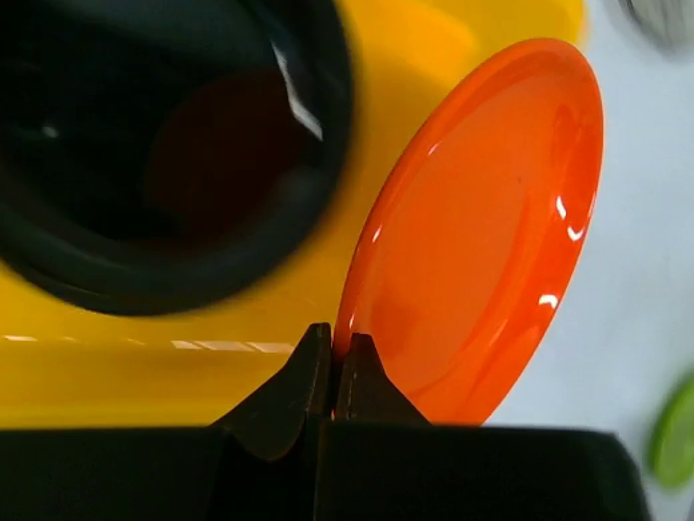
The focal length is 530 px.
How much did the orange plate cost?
I can't tell what the plate cost from a photo.
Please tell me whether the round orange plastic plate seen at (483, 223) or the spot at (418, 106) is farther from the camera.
The farther one is the spot at (418, 106).
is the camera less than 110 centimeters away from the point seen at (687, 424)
yes
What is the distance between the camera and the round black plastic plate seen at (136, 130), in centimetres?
20.2 centimeters or so.
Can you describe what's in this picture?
A dark gripper holds a shiny orange plate by its edge, next to a round black dish on something yellow, with a pale surface to the right and part of a green object at the edge.
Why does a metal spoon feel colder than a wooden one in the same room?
Metal conducts heat away from your hand faster than wood does.
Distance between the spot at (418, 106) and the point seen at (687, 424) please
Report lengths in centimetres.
Close to 54.3 centimeters.
